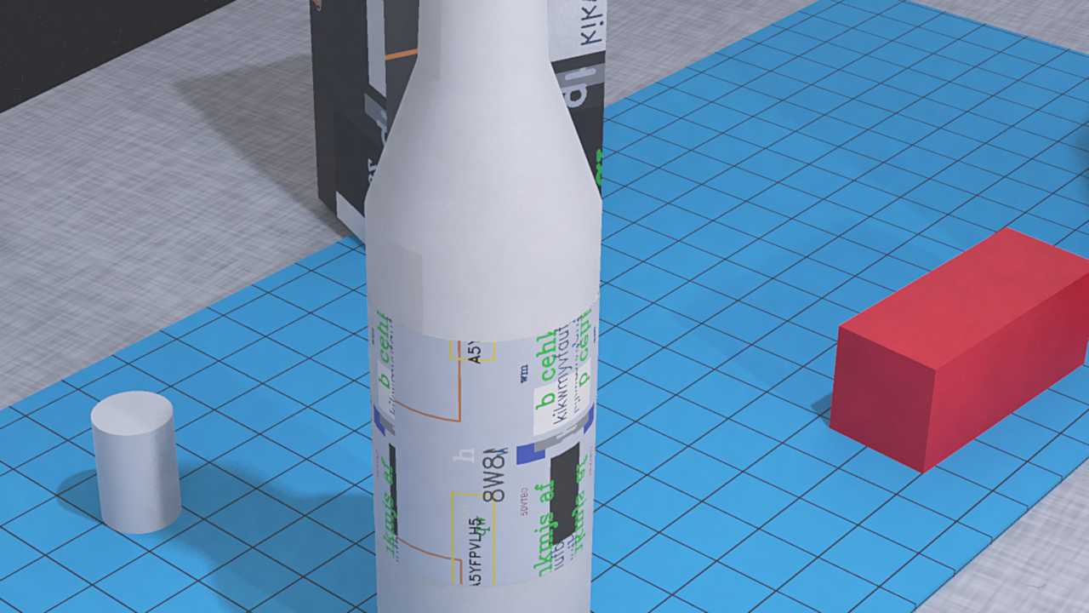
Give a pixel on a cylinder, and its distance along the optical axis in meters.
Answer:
(136, 461), 0.642 meters

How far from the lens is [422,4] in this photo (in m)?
0.515

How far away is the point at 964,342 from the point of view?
0.683 meters

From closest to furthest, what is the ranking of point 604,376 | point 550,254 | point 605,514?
1. point 550,254
2. point 605,514
3. point 604,376

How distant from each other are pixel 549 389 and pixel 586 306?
0.023 meters

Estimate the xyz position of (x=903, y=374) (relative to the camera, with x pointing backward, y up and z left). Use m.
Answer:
(-0.679, -0.021, -0.112)

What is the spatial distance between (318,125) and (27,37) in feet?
1.215

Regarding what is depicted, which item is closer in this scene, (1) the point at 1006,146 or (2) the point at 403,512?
(2) the point at 403,512

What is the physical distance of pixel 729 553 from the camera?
65.1 centimetres

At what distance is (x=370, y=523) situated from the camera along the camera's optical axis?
662 mm

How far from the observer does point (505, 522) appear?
561mm

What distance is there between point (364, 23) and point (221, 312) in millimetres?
114

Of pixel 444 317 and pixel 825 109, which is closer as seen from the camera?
pixel 444 317

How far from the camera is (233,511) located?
666mm

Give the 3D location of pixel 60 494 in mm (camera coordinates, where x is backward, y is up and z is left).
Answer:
(-673, -58, 150)

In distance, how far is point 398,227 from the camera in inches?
20.77

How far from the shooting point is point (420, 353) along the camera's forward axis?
539mm

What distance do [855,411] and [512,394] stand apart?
0.628 feet
